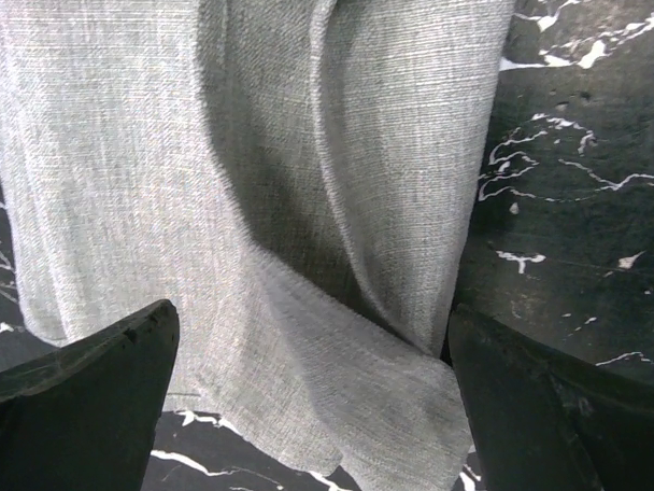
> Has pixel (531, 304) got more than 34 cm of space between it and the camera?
nope
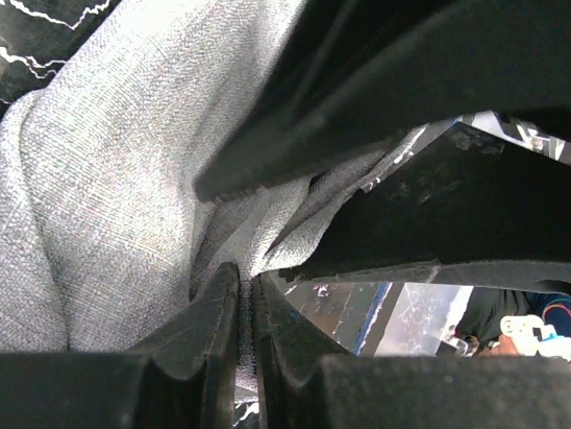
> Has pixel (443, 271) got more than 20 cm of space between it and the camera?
nope
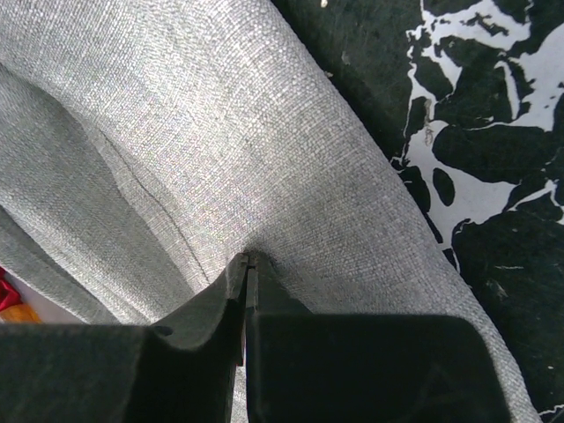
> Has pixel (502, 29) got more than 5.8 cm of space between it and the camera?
yep
